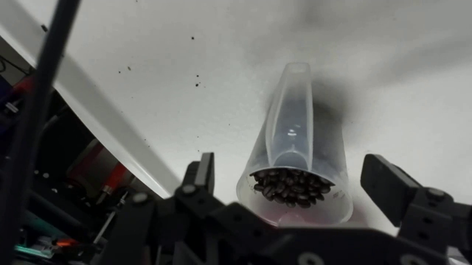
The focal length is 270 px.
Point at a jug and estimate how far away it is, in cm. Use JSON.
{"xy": [293, 147], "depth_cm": 17.4}
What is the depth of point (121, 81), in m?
0.281
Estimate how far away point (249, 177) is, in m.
0.212
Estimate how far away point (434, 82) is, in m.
0.204
